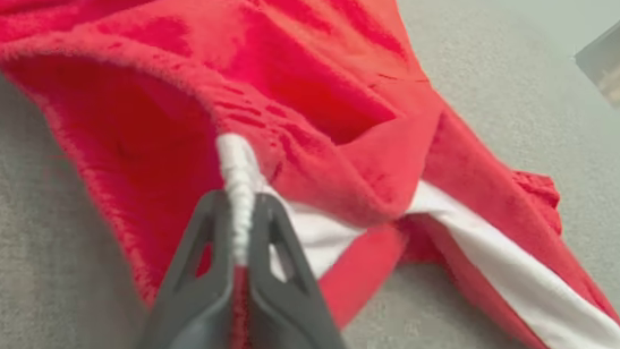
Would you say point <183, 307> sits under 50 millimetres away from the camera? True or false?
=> false
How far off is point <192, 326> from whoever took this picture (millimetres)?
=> approximately 73 millimetres
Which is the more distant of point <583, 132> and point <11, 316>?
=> point <583, 132>
